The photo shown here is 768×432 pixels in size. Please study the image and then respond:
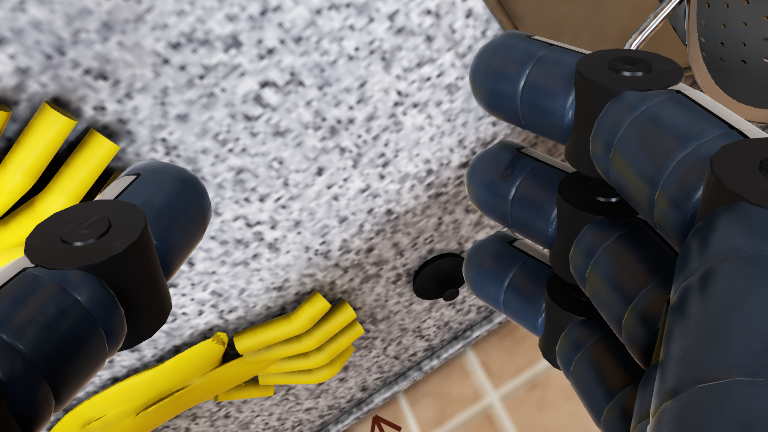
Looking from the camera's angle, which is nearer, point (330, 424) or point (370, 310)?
point (370, 310)

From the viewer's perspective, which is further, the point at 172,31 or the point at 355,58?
the point at 355,58

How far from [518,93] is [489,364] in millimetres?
519

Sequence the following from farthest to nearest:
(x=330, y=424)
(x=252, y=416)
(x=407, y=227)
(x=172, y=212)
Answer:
1. (x=330, y=424)
2. (x=252, y=416)
3. (x=407, y=227)
4. (x=172, y=212)

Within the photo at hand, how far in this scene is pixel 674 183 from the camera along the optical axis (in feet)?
0.27

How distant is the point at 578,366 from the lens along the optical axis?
11.9cm

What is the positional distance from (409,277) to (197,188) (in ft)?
1.34

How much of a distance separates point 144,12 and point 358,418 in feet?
1.47

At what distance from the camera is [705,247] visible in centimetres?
6.9

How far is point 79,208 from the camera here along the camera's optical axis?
0.12 meters

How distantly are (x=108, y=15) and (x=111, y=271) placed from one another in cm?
24.0

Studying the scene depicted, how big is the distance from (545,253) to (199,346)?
0.39 m

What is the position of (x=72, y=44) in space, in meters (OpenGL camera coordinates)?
(-0.146, 0.080, -0.309)

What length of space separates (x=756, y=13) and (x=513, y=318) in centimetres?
32.4

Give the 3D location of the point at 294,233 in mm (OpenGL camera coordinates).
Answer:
(-61, -12, -448)

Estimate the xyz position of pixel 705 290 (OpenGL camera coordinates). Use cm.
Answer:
(3.1, -0.7, -6.3)

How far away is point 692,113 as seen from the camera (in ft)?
0.29

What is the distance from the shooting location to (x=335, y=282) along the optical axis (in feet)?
1.64

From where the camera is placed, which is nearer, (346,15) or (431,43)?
(346,15)

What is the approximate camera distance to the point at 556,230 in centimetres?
11.9

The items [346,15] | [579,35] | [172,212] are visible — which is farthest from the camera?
[579,35]

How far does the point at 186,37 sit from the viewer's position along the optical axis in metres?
0.33

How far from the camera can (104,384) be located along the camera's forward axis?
0.49 meters
